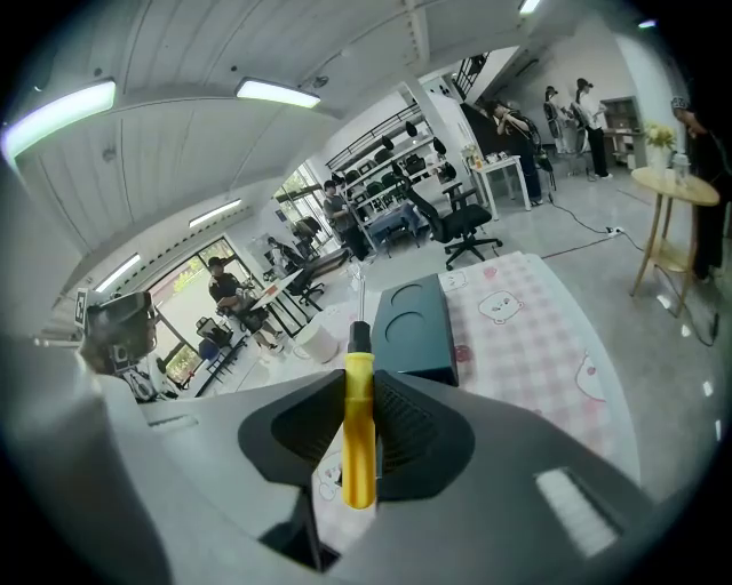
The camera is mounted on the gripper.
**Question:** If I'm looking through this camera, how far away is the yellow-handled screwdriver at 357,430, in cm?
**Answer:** 9.2 cm

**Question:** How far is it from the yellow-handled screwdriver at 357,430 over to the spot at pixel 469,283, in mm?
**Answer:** 411 mm

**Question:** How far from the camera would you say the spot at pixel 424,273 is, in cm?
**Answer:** 195.4 cm

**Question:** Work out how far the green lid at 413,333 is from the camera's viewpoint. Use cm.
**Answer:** 28.7 cm

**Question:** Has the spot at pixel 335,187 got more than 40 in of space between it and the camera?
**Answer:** yes

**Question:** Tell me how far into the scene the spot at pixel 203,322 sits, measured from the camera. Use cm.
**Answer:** 317.7 cm

